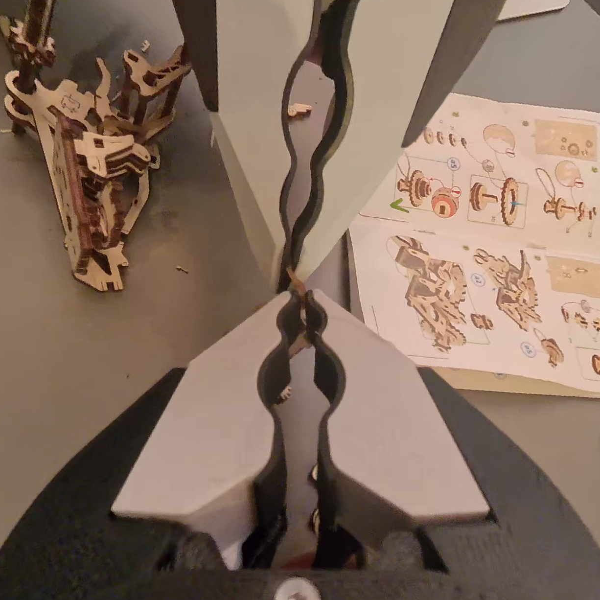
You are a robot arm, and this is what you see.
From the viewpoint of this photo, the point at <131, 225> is 176 mm away.
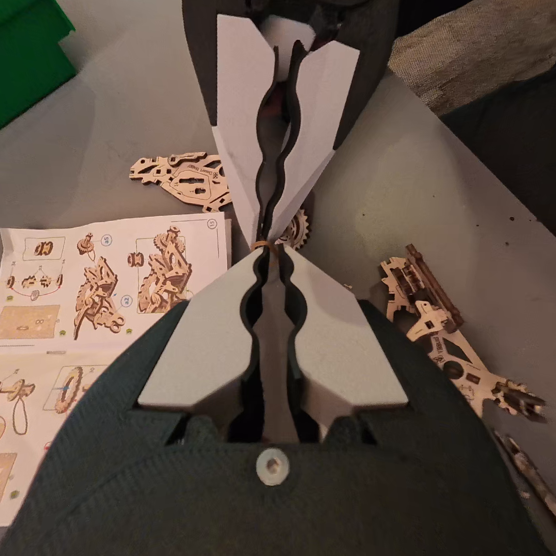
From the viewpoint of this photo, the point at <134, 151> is 211 mm away.
